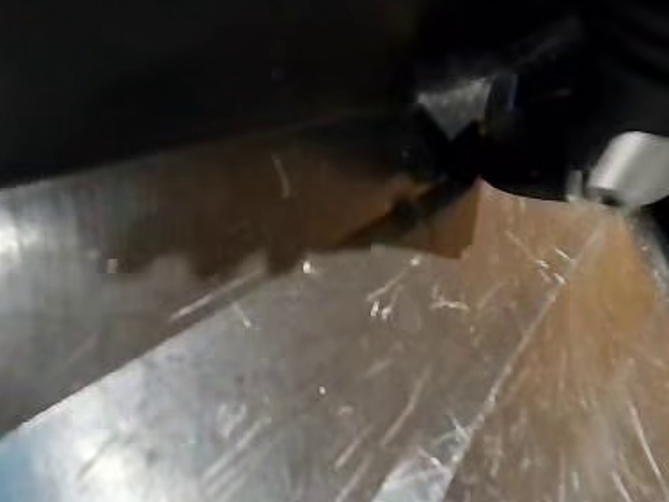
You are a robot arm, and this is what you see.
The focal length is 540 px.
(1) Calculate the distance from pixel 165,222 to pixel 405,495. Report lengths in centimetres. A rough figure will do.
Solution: 5 centimetres
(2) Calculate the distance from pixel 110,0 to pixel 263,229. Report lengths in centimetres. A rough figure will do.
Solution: 4 centimetres
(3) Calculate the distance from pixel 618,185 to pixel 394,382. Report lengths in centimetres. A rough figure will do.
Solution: 4 centimetres
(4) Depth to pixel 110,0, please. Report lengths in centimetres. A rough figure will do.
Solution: 4 centimetres
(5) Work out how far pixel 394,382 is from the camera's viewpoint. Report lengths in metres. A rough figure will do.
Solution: 0.08 metres
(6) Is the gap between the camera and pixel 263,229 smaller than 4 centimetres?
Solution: no
